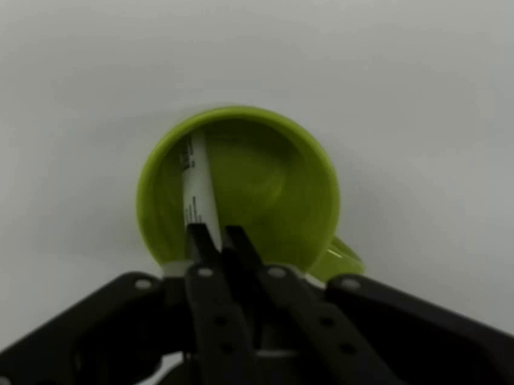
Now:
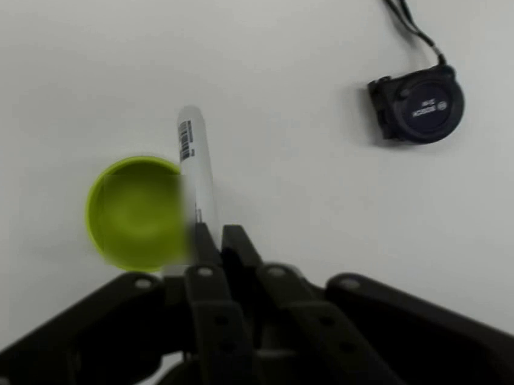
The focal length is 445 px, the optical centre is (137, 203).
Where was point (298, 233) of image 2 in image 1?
[441, 216]
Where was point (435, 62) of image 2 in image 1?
out of view
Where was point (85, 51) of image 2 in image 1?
out of view
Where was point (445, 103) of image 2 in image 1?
out of view
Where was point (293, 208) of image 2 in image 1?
[436, 179]
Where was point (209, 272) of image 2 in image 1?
on the gripper
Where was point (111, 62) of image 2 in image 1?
out of view
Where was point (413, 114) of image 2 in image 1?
out of view
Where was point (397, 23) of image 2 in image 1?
out of view
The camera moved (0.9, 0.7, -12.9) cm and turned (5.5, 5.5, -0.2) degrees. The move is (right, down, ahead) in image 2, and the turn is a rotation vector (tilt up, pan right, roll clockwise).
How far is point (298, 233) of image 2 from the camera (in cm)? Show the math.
Same point in image 1: (441, 216)
Lens distortion: small
With the camera's turn undone = (441, 216) rotated by (-5.5, -5.5, 0.2) degrees = (384, 258)
Shift in x = 384 - 298 = 86 px
Pixels from centre = 384 - 137 = 247 px
Depth = (focal length × move right - pixels from centre × move ahead) / shift = (445 × 0.9 - 247 × (-12.9)) / 86 = (400.5 - (-3186.3)) / 86 = 3586.8 / 86 = 41.7 cm
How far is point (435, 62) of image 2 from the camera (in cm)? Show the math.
Same point in image 1: out of view, so can't triangulate
Estimated depth ≈ 38.7 cm
